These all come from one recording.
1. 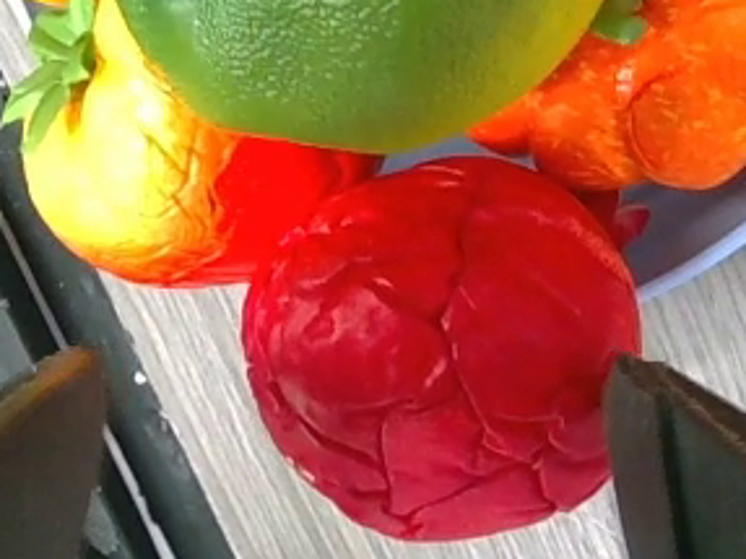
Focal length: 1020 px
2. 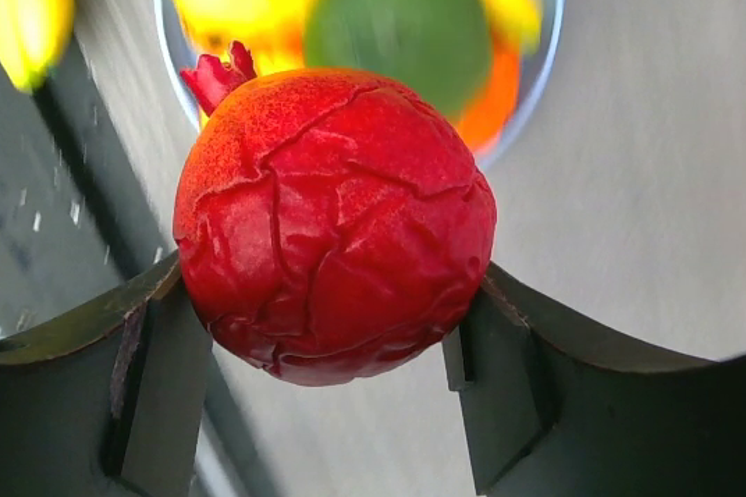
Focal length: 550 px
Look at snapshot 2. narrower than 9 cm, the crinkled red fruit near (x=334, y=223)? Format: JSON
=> {"answer": true}
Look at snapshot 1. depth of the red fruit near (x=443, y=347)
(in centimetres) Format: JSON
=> {"answer_cm": 14.5}
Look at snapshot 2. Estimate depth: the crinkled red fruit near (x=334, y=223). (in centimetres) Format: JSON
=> {"answer_cm": 9.1}
